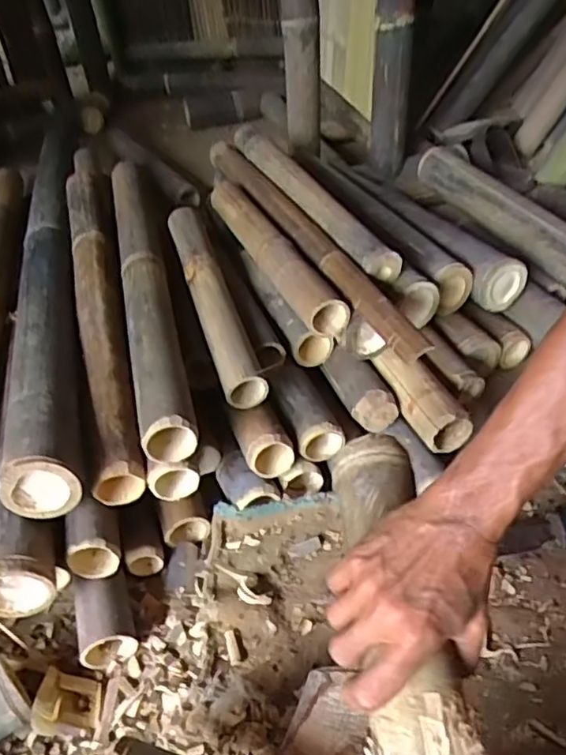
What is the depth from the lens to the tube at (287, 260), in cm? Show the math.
Edges: (212, 189), (342, 332)
Physical span across the view ≈ 26.9 cm
Apparent span = √((342 − 212)² + (332 − 189)²) = 193 px
Focal length ≈ 630 px
Depth = focal length × physical span ÷ apparent span = 630 × 26.9 ÷ 193 = 87.8 cm
